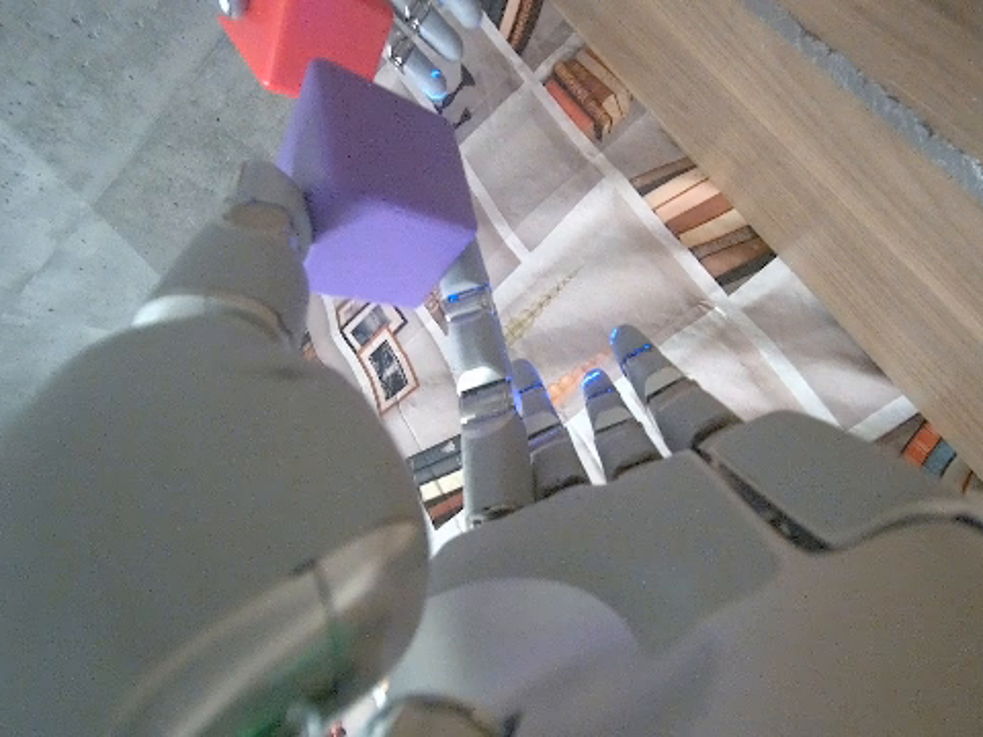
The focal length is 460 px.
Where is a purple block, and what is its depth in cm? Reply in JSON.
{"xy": [369, 150], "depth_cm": 11.6}
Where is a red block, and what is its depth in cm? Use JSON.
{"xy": [291, 31], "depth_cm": 15.7}
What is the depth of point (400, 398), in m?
0.652
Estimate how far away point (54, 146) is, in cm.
62.8
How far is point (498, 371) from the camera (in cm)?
13.6
